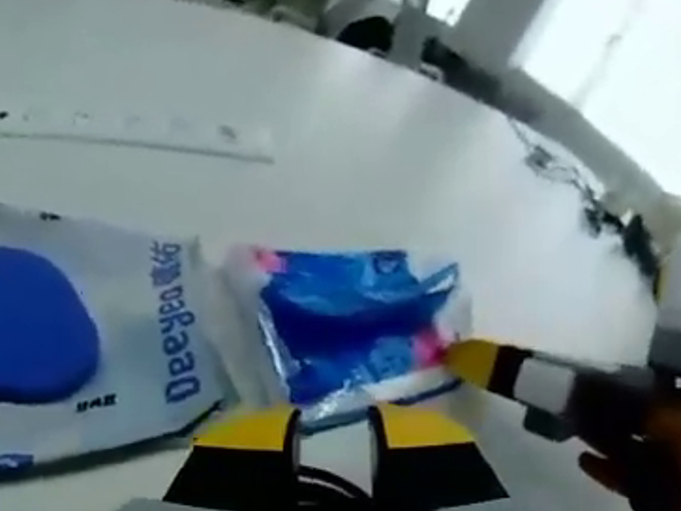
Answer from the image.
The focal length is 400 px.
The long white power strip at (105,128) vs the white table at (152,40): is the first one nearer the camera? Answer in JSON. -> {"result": true}
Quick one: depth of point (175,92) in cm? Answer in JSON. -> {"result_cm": 33.9}
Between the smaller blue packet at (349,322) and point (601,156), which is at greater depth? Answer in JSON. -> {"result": "point (601,156)"}
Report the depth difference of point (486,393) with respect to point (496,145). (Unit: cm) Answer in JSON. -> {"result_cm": -52.6}
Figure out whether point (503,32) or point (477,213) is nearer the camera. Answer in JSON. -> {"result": "point (477,213)"}
